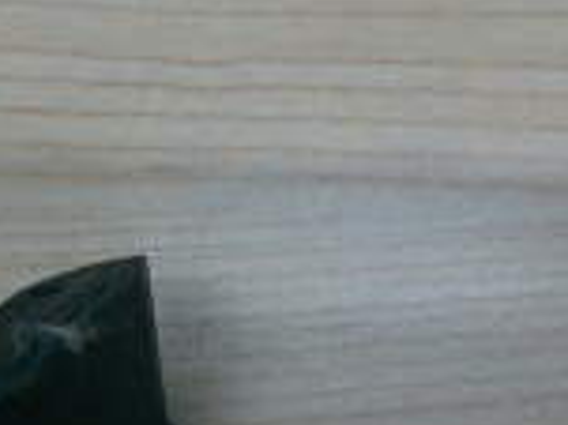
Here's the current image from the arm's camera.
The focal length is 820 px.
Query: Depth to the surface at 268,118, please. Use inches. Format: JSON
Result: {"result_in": 4.9}
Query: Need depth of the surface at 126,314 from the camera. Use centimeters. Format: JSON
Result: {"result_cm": 8.2}
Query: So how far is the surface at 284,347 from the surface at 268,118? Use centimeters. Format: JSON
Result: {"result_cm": 3.6}
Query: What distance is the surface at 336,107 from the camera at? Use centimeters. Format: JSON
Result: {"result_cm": 12.2}
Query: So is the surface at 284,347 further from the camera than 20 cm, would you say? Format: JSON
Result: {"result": false}
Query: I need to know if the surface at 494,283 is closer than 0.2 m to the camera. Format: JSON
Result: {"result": true}
